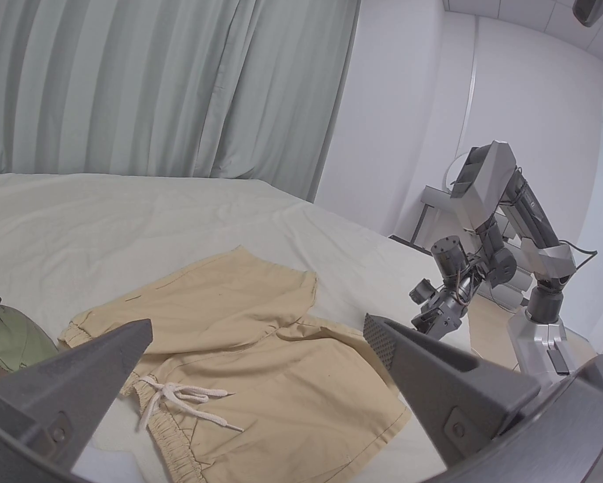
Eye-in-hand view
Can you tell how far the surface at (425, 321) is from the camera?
roughly 0.38 meters

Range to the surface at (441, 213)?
roughly 2.35 meters

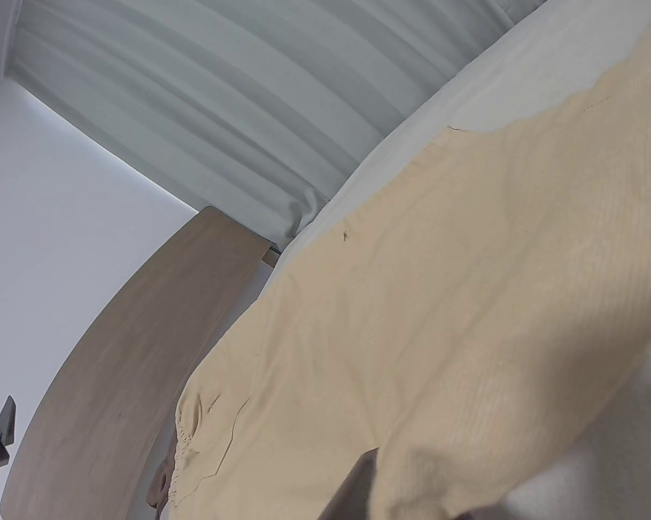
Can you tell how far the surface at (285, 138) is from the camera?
roughly 1.16 meters

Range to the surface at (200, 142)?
roughly 1.22 meters

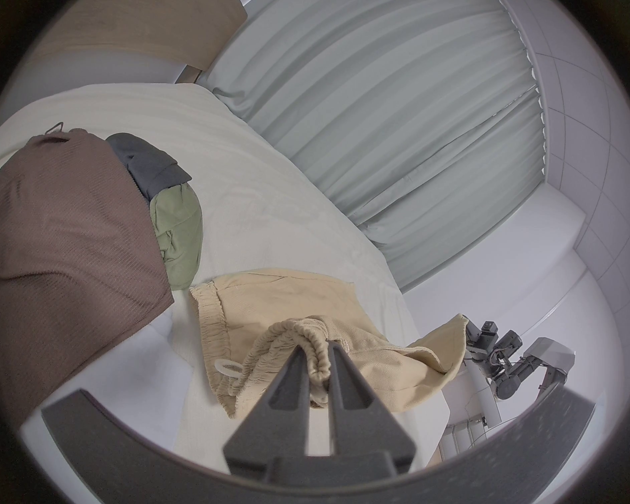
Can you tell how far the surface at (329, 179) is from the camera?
roughly 1.15 meters

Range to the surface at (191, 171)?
roughly 0.28 meters

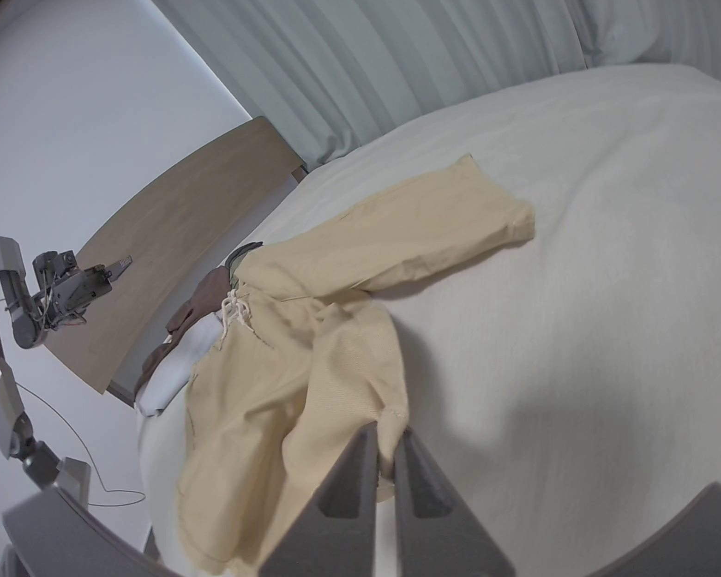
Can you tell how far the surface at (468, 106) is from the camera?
roughly 0.66 meters

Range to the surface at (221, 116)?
roughly 1.08 meters

